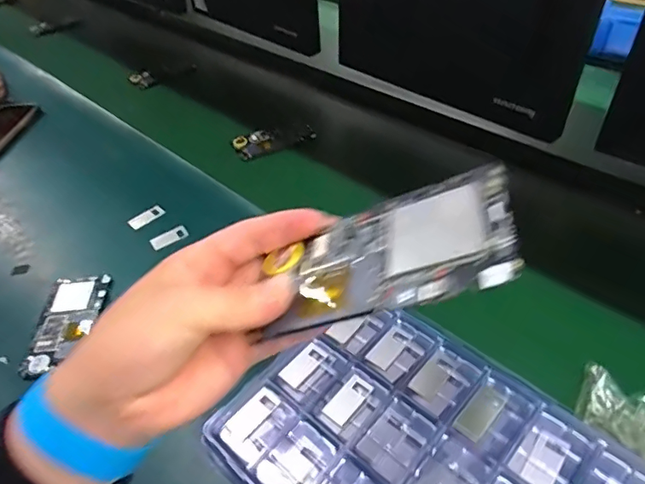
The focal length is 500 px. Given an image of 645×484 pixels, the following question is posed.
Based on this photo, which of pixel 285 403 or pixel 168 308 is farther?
pixel 285 403

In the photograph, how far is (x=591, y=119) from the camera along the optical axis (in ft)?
2.011

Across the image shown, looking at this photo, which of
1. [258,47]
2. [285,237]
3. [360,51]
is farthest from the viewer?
[258,47]

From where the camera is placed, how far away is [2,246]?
0.638 metres

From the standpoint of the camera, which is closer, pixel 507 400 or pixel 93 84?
pixel 507 400

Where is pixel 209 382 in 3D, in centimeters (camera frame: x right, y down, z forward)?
(-5.3, 6.6, 23.6)

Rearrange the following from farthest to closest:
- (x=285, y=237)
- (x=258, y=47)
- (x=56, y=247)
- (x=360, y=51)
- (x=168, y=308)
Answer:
1. (x=258, y=47)
2. (x=360, y=51)
3. (x=56, y=247)
4. (x=285, y=237)
5. (x=168, y=308)

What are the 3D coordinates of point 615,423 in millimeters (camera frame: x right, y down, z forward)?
(229, 141, 393)

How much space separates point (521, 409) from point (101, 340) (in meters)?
0.325

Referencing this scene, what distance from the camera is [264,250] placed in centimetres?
26.5

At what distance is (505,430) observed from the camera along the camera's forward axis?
0.392 metres

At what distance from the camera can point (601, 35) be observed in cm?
86.9

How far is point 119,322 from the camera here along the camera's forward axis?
0.222 metres

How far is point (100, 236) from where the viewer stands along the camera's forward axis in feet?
2.124

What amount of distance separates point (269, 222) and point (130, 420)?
0.369ft

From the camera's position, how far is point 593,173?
0.650 metres

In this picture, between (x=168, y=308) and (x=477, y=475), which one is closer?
(x=168, y=308)

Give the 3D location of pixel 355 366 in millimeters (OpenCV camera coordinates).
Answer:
(29, 110, 444)

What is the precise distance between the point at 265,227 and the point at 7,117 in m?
0.825

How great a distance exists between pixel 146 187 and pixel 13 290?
203 mm

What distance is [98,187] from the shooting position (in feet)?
2.220

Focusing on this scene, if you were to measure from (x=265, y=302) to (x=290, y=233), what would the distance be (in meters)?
0.048

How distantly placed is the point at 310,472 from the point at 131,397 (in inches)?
8.46
